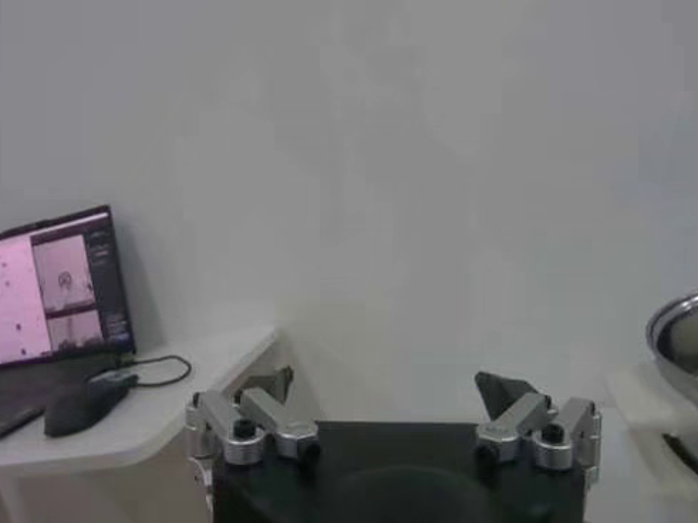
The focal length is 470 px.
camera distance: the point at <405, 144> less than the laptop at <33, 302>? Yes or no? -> yes
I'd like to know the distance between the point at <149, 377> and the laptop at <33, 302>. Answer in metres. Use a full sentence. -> The distance from the point at <149, 377> to the laptop at <33, 302> is 0.355 metres.
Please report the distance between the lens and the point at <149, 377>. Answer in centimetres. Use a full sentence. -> In this image, the depth of the point at <149, 377> is roughly 65.3 centimetres.
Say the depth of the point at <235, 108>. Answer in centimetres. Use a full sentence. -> The distance from the camera to the point at <235, 108> is 75.0 centimetres.
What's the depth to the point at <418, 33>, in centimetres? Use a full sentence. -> In this image, the depth of the point at <418, 33> is roughly 66.7 centimetres.
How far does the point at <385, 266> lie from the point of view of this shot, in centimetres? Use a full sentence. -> The distance between the lens and the point at <385, 266> is 72.2 centimetres.
